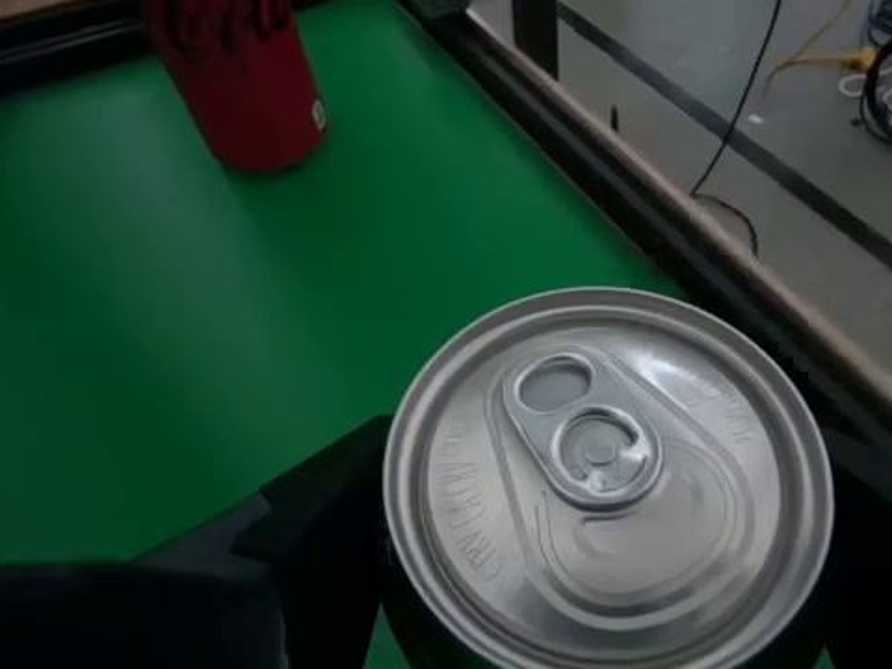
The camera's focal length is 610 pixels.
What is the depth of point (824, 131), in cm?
173.4
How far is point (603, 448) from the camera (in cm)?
6.7
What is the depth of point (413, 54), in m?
0.390
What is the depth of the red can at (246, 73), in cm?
28.1
